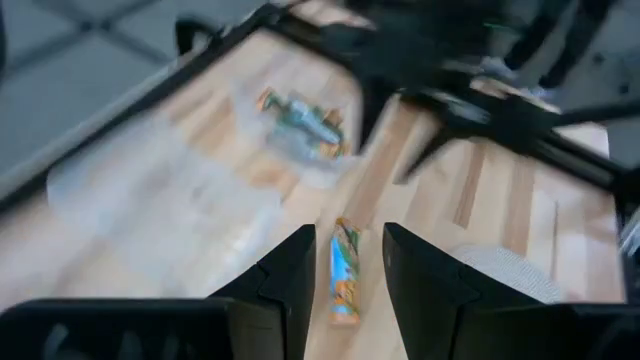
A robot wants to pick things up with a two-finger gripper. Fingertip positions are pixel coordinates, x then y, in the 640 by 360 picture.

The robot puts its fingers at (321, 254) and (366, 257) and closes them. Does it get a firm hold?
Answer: Yes

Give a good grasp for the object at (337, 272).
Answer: [[322, 259], [365, 263]]

